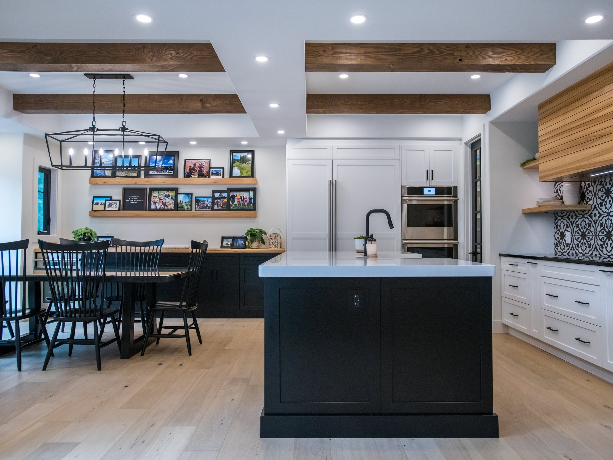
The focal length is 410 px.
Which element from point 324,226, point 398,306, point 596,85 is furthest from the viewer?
point 324,226

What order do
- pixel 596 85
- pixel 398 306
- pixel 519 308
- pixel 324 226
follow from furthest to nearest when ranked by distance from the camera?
pixel 324 226 > pixel 519 308 > pixel 596 85 > pixel 398 306

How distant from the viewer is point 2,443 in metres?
2.08

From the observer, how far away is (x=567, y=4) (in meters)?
2.23

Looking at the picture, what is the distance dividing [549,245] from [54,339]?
4887mm

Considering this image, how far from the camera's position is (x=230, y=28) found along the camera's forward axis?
2.46 meters

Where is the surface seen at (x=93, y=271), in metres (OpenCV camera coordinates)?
(-1.82, 0.35, 3.52)

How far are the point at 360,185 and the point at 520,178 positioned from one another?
5.97ft

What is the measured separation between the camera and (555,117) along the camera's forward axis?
12.2 feet

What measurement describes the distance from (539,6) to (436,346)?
192 centimetres

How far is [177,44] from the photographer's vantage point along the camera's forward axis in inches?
126

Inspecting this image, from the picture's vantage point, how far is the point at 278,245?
585cm

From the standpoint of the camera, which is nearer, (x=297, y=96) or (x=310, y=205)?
(x=297, y=96)

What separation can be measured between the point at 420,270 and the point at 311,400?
897 mm

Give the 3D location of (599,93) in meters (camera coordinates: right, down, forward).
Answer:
(2.21, -1.03, 3.12)

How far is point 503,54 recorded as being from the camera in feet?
10.8

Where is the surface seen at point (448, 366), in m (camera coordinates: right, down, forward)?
(0.75, 0.72, 2.19)

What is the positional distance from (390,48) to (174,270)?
2.71m

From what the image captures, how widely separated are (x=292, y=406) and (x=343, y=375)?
0.32 metres

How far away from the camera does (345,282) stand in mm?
2204

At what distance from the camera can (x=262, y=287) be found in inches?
216

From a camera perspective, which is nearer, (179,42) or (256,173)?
(179,42)

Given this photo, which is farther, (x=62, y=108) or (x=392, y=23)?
(x=62, y=108)
